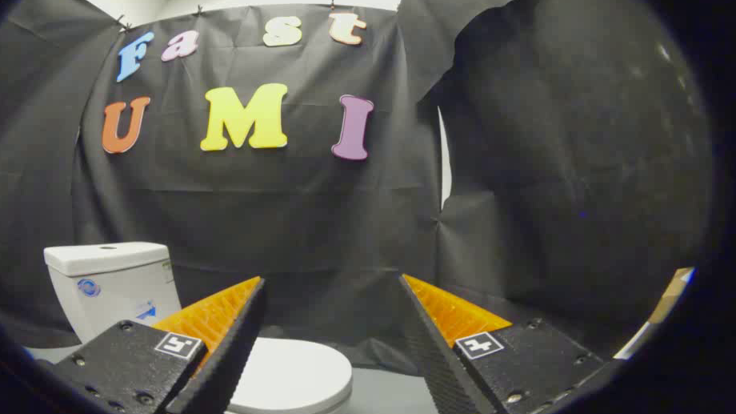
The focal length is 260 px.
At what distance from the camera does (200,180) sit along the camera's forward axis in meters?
0.948

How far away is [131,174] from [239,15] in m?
1.143

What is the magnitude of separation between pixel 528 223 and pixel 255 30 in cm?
149.4

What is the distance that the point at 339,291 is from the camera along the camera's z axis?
1129mm

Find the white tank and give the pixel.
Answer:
(110, 282)

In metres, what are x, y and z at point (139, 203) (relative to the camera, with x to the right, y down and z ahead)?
(-1.087, 0.023, 0.878)

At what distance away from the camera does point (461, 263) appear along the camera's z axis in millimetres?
838

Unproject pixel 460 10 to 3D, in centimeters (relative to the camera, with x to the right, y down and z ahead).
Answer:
(31.2, -65.0, 50.4)

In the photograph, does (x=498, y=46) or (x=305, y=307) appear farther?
(x=305, y=307)

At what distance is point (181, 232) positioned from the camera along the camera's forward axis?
0.947 metres

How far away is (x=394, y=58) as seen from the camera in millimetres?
1058

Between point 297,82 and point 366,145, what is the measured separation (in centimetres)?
45.3

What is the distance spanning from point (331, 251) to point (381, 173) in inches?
17.60

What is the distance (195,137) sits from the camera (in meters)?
0.922

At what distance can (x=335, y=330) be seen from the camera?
3.683ft

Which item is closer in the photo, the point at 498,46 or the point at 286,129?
the point at 498,46

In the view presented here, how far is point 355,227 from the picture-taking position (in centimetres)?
112.3
